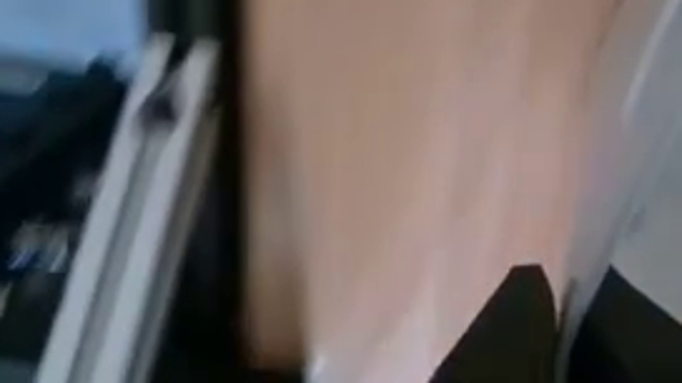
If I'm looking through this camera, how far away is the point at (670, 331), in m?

About 0.077 metres

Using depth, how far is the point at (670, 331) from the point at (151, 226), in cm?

About 16.5 centimetres

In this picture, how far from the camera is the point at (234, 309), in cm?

About 27.9 centimetres

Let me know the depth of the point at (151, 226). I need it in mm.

About 222 millimetres

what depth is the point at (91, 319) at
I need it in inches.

About 8.5 inches

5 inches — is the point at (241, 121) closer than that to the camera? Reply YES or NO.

NO

